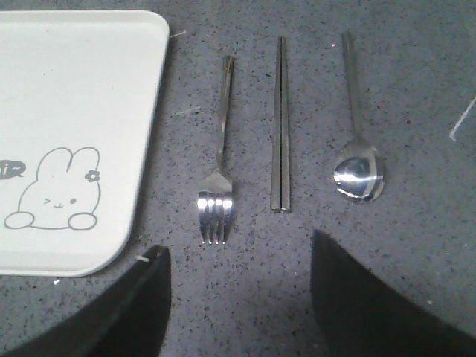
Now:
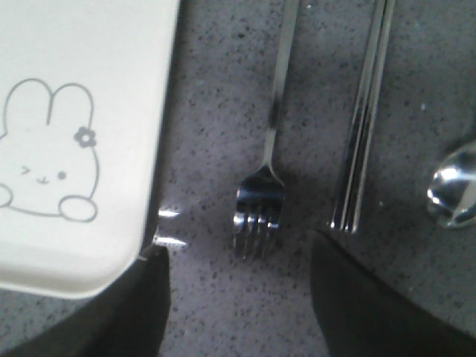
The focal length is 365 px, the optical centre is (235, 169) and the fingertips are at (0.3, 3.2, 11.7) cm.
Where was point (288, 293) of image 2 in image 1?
[248, 264]
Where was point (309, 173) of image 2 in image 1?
[251, 180]
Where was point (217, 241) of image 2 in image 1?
[188, 233]
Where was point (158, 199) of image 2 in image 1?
[142, 210]
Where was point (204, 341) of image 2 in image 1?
[181, 313]
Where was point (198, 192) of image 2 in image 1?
[173, 201]
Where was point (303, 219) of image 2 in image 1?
[251, 209]
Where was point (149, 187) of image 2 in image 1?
[134, 203]
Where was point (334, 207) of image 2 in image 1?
[272, 199]
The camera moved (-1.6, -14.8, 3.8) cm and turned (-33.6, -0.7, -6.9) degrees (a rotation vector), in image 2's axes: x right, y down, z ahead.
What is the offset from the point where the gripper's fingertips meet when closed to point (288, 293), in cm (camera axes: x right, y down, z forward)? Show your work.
Same point in image 1: (248, 264)
Lens distortion: small
Corrected for the turn = (248, 264) rotated by (33.6, 0.7, 6.9) degrees = (255, 45)
Shift in y = 45 - 293 = -248 px
Pixels from centre = 45 - 169 = -124 px
Depth = (focal length * move down - pixels from centre * move ahead) / shift = (365 * (-14.8) - (-124) * 3.8) / (-248) = (-5402 - (-471.2)) / (-248) = -4930.8 / (-248) = 19.9 cm
Right of the camera = (x - centre x) * depth / focal length = (288 - 235) * 19.9 / 365 = 2.9 cm
Down from the camera = (y - centre y) * depth / focal length = (293 - 169) * 19.9 / 365 = 6.8 cm
Offset = (right, down, depth) - fingertips = (2.9, 6.8, 19.9) - (0.3, 3.2, 11.7) = (2.6, 3.6, 8.2) cm
Between the fingers? no
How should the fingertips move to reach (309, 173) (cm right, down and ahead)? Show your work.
Same point in image 1: (251, 180)
Lens distortion: small
Corrected for the turn = (251, 180) rotated by (33.6, 0.7, 6.9) degrees = (272, -55)
Shift in y = -55 - 173 = -228 px
Pixels from centre = -55 - 169 = -224 px
Depth = (focal length * move down - pixels from centre * move ahead) / shift = (365 * (-14.8) - (-224) * 3.8) / (-228) = (-5402 - (-851.2)) / (-228) = -4550.8 / (-228) = 20.0 cm
Right of the camera = (x - centre x) * depth / focal length = (309 - 235) * 20.0 / 365 = 4.1 cm
Down from the camera = (y - centre y) * depth / focal length = (173 - 169) * 20.0 / 365 = 0.2 cm
Offset = (right, down, depth) - fingertips = (4.1, 0.2, 20.0) - (0.3, 3.2, 11.7) = (3.8, -3.0, 8.3) cm
Between the fingers? no
